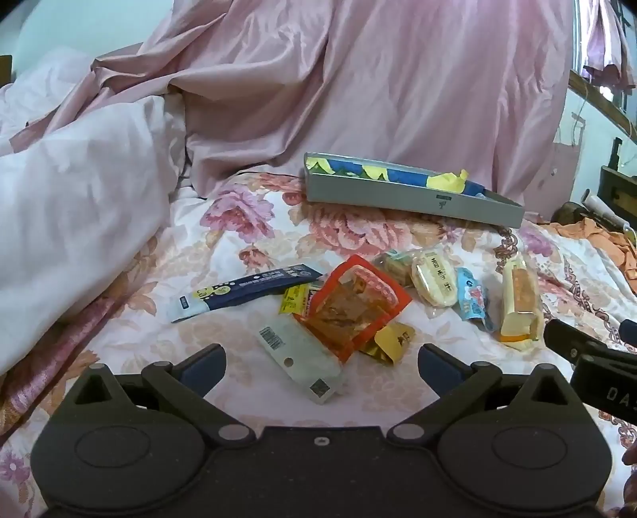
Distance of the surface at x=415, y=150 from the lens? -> 61.9 cm
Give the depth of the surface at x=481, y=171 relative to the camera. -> 71.6 cm
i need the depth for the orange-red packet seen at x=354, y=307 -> 25.5 cm
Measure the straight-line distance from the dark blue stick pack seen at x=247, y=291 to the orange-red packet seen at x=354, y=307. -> 10.6 cm
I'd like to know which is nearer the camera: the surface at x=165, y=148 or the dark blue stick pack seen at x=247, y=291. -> the dark blue stick pack seen at x=247, y=291
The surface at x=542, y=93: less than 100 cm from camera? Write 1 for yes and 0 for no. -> 1
